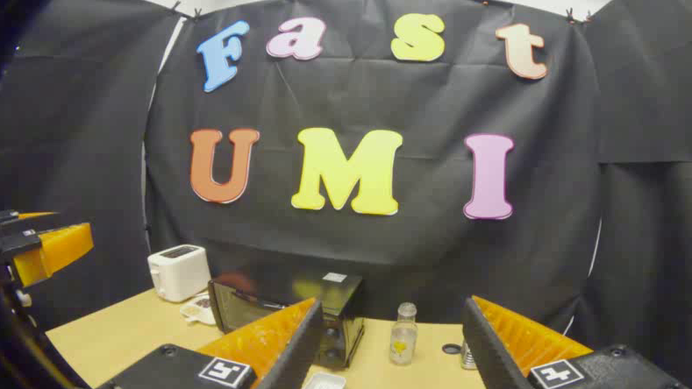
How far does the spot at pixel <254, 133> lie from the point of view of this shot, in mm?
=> 978
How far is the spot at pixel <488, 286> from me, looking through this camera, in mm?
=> 812
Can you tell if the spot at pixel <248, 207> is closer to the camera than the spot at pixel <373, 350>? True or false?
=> False
